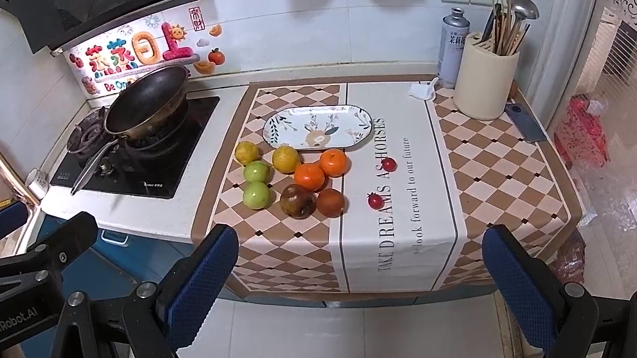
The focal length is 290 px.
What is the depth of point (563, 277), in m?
0.870
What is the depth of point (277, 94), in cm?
88.6
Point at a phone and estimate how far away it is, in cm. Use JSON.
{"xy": [526, 124], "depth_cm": 74.5}
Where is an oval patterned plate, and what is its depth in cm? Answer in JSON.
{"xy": [317, 127], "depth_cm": 75.9}
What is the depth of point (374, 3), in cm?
76.9
